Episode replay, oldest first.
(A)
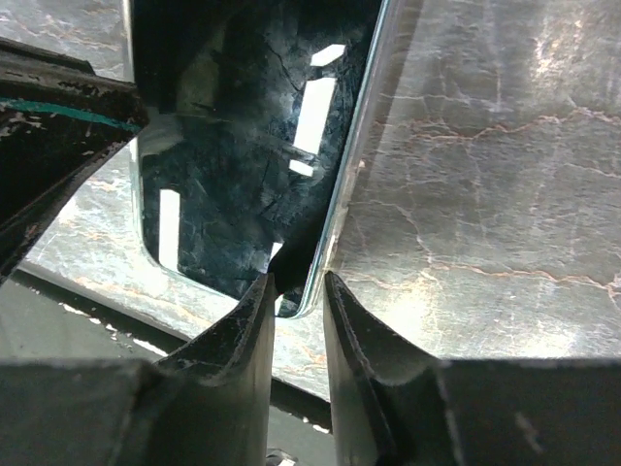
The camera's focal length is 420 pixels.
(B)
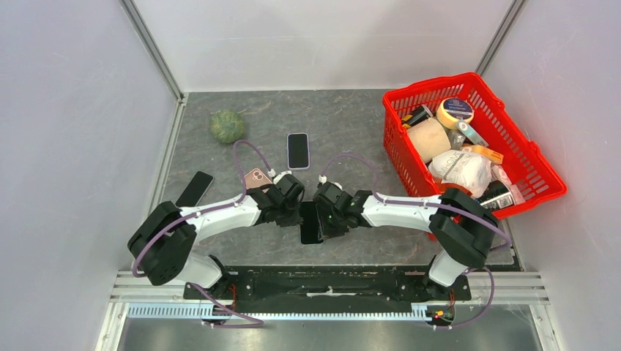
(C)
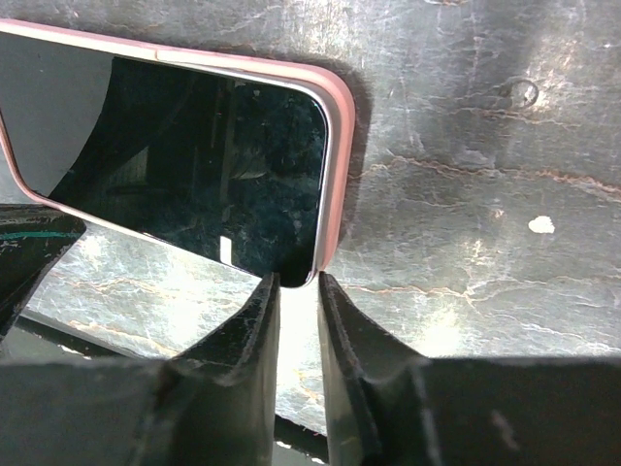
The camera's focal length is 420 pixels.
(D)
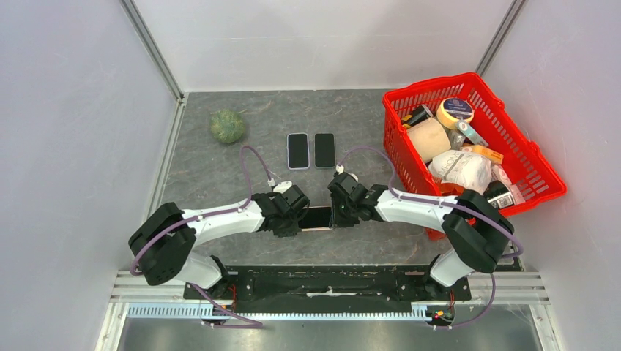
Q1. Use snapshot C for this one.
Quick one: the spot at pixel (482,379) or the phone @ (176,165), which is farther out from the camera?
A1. The phone @ (176,165).

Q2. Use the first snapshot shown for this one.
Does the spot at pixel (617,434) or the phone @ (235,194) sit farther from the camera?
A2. The phone @ (235,194).

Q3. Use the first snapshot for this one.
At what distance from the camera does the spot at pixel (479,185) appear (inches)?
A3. 4.8 in.

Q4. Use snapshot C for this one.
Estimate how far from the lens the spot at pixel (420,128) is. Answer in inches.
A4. 5.0 in.

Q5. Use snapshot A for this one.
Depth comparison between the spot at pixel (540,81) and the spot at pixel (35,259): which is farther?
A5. The spot at pixel (35,259).

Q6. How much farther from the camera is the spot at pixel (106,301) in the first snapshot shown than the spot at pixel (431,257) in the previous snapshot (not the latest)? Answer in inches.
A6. 2.9 in.

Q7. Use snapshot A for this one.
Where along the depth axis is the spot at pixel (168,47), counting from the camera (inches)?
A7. 4.7 in.

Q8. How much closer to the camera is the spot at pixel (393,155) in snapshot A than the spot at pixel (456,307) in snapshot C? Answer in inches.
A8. 1.2 in.

